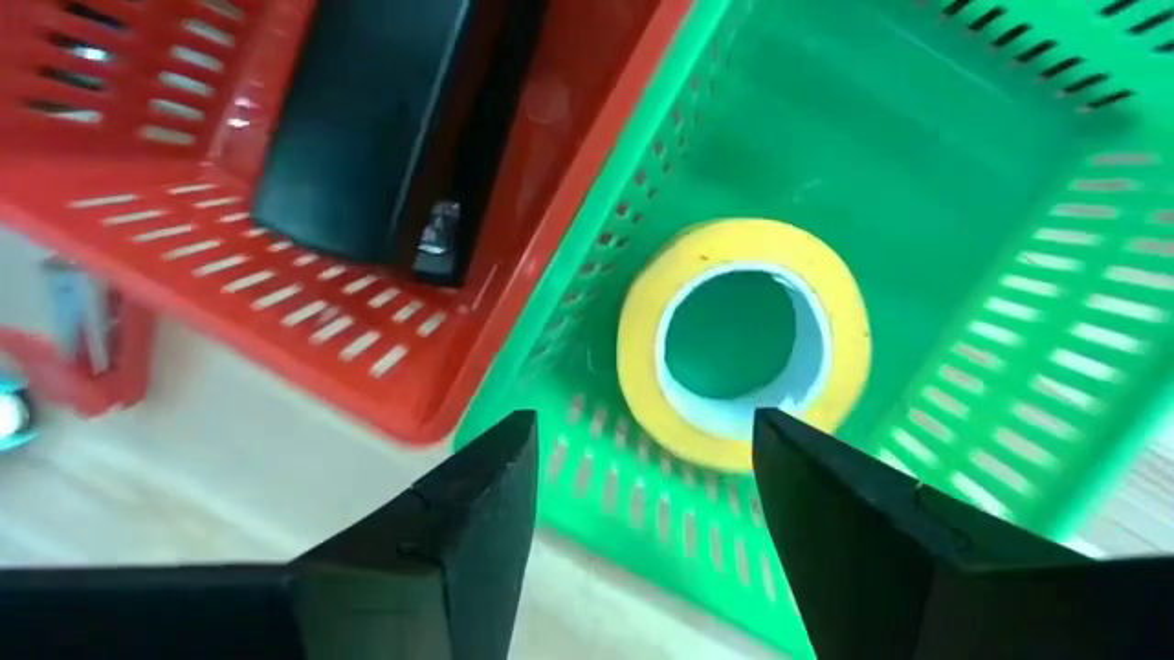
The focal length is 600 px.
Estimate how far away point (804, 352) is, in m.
0.155
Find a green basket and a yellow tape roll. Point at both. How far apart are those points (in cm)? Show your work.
Green basket: at (940, 129), depth ≈ 15.4 cm
Yellow tape roll: at (699, 424), depth ≈ 14.7 cm
Offset in the image plane ≈ 9.9 cm
Depth offset = 15.4 − 14.7 = 0.7 cm
Straight-line distance = √(offset in the image plane² + depth offset²) = √(9.9² + 0.7²) = 9.9 cm
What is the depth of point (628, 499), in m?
0.137
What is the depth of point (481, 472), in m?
0.079
